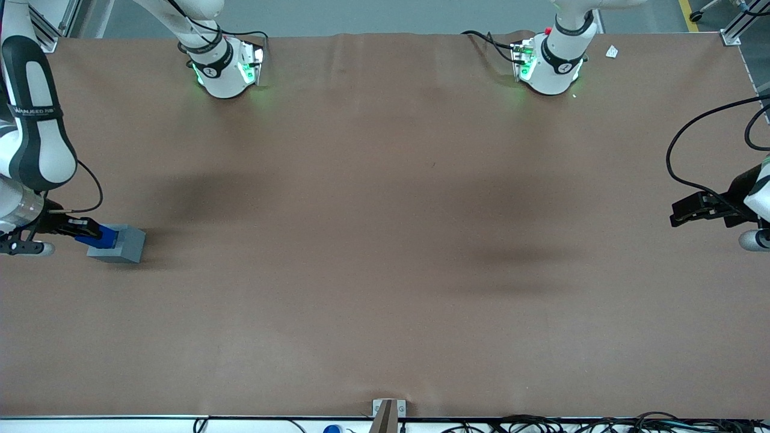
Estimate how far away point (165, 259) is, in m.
1.106
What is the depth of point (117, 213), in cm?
116.0
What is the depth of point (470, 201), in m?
1.150
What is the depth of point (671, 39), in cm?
135.3
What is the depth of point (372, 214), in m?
1.143
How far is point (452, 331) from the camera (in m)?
1.025
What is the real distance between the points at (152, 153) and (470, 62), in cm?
105.7
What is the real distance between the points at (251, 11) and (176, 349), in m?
2.212
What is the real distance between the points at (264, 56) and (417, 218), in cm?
77.2
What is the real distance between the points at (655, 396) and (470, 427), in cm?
45.5
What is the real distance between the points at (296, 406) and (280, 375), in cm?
8.4
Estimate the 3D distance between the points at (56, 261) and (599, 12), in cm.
161.7
